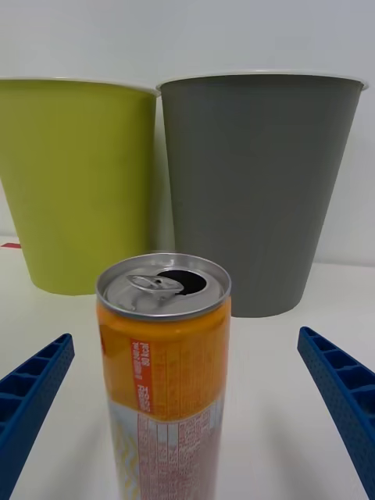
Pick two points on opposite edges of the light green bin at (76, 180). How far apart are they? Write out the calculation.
Real size ≈ 22.8 cm
Edges: (73, 294), (78, 81)
Size in the image = √((78 - 73)² + (294 - 81)²) = 213 px
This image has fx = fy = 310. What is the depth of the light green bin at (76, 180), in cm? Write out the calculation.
Distance from the camera = focal length × real size / size in the image = 310 × 22.8 / 213 = 33.2 cm
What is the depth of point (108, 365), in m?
0.113
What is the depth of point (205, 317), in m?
0.102
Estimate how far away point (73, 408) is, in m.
0.220
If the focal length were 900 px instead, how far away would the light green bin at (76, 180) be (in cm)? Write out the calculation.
Distance from the camera = focal length × real size / size in the image = 900 × 22.8 / 213 = 96.3 cm
